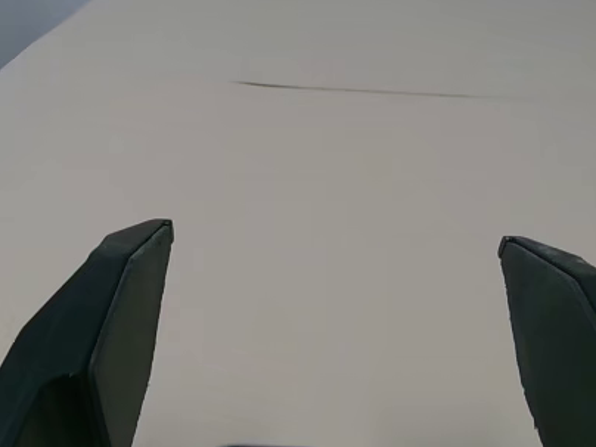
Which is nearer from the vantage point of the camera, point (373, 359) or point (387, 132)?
point (373, 359)

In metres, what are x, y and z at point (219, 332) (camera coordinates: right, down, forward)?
(-0.030, 0.041, 0.218)

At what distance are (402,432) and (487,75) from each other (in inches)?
12.22

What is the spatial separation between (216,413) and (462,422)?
3.13 inches

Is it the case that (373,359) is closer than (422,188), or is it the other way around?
(373,359)

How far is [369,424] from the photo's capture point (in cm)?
18.6

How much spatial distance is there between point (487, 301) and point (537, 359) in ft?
0.433

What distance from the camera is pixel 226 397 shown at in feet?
0.636

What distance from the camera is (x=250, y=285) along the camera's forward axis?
0.240 meters

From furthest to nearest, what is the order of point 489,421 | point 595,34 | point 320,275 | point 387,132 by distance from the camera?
point 595,34
point 387,132
point 320,275
point 489,421

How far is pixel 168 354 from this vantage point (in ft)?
0.685

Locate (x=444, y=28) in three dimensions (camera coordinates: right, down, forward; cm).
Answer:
(12.8, -17.0, 50.7)

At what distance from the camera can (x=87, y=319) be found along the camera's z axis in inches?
3.35

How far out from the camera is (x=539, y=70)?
42.7cm

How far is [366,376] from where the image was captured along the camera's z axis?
20.2cm

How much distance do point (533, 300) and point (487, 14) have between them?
0.496 m

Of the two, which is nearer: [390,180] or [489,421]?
[489,421]

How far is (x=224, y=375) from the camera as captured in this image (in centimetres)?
20.1

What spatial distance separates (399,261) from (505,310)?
0.048 metres

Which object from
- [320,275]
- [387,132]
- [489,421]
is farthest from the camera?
[387,132]

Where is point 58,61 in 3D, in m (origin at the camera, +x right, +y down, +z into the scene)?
(-0.194, -0.131, 0.469)

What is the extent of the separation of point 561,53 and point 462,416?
0.360 metres

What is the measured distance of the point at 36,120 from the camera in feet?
1.238
